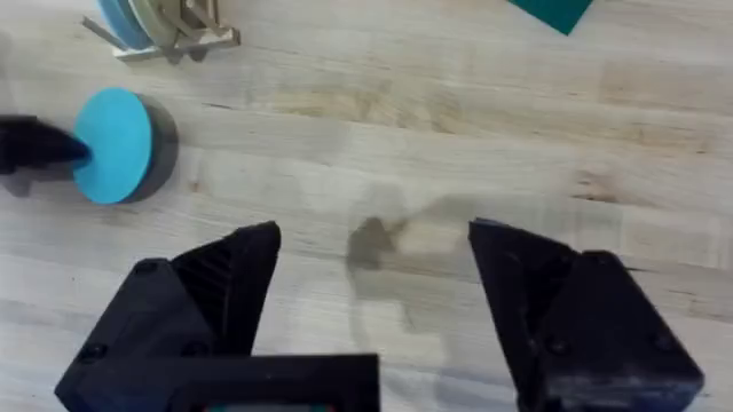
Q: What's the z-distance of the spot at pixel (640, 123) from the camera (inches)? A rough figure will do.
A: 15 in
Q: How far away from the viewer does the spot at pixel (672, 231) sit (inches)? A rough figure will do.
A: 15 in
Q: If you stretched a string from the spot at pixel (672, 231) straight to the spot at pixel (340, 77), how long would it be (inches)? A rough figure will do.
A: 13 in
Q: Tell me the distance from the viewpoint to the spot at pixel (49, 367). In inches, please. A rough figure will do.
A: 17 in
